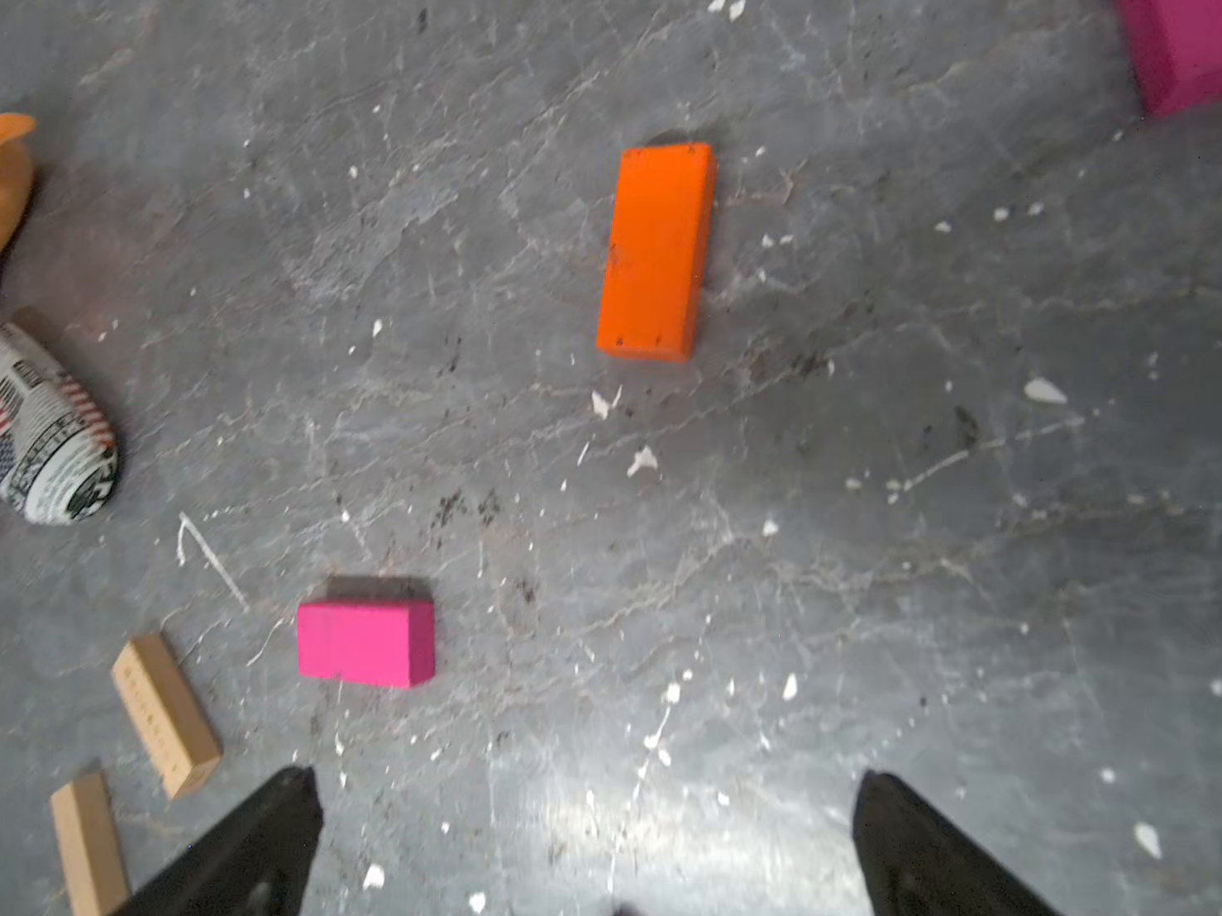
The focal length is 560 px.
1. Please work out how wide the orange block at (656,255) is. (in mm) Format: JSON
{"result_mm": 31}
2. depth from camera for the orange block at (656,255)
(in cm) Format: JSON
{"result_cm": 17.6}
